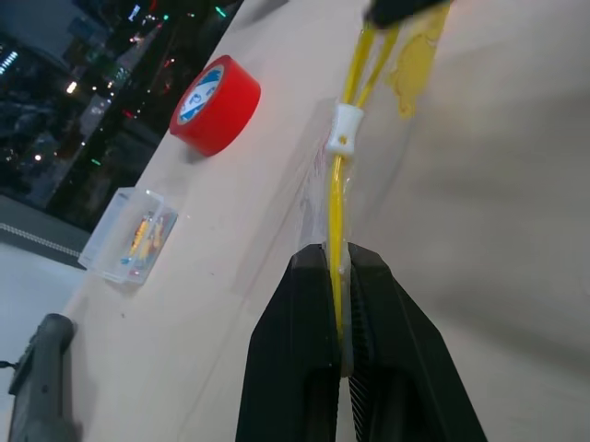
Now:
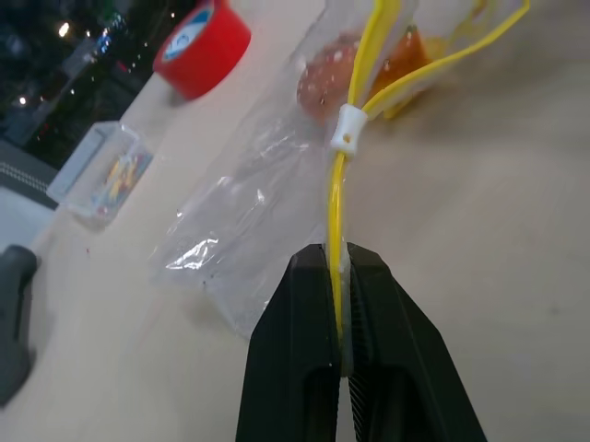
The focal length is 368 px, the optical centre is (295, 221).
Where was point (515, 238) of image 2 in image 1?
[573, 295]
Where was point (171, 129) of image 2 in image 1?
[193, 186]
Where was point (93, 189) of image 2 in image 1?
[122, 251]
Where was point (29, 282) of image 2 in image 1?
[67, 350]
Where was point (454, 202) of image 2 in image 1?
[499, 257]
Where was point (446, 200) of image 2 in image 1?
[490, 255]
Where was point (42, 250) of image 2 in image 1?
[77, 316]
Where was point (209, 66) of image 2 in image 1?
[224, 123]
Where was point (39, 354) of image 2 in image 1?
[85, 427]
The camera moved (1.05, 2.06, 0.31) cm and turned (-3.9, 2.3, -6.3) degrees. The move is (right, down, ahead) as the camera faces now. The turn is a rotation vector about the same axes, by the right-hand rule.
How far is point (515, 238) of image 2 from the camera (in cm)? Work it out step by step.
Same point in image 1: (573, 295)
Lens distortion: small
Without the rotation = (573, 295) rotated by (3.9, -2.3, 6.3) degrees = (539, 295)
Shift in y = 295 - 238 = 57 px
Pixels from centre = 295 - 221 = 74 px
Depth = (focal length * move down - pixels from centre * move ahead) / shift = (368 * 2.06 - 74 * 0.31) / 57 = (758.08 - 22.94) / 57 = 735.14 / 57 = 12.9 cm
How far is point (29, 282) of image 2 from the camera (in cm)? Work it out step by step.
Same point in image 1: (67, 350)
Lens distortion: too large to triangulate
Estimated depth ~ 42.3 cm
